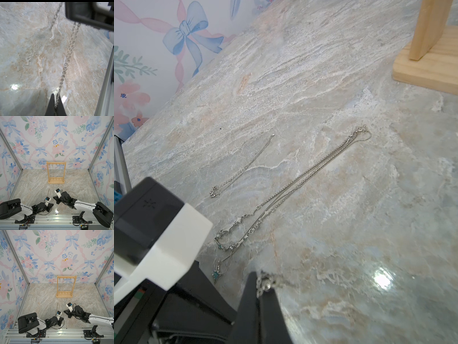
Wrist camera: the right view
I'd like the distance from the camera to the point at [363, 306]. Answer in centimetres. Just the number. Answer: 16.9
I'd like the distance from the camera to the marble table at [446, 208]. Answer in centimetres. Just the number. Answer: 18.8
I'd like the distance from the camera to the point at [239, 332]. Answer in centimetres. Just the number. Answer: 5.9
I'd like the distance from the camera to the point at [417, 305]. Answer in centimetres. Just the number. Answer: 16.1
